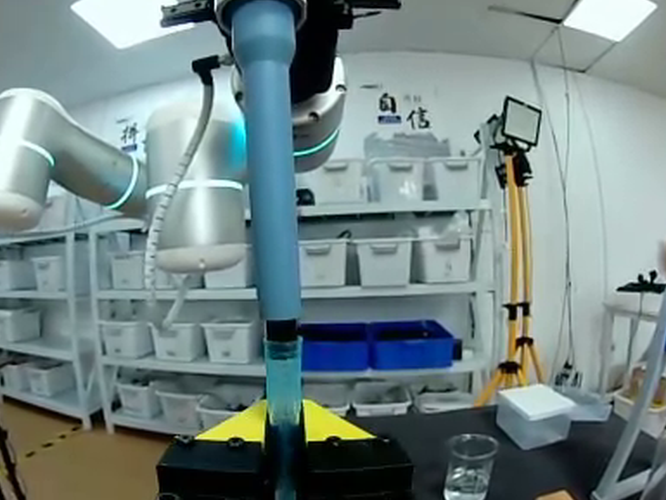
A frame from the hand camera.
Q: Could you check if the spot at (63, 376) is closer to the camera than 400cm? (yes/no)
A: Yes
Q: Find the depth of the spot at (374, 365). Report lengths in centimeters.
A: 175.7cm
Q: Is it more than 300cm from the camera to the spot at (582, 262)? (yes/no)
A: No
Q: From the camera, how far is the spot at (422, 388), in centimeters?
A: 218.2cm
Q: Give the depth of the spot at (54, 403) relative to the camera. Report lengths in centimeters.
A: 189.5cm
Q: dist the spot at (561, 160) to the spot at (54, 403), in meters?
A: 4.176m
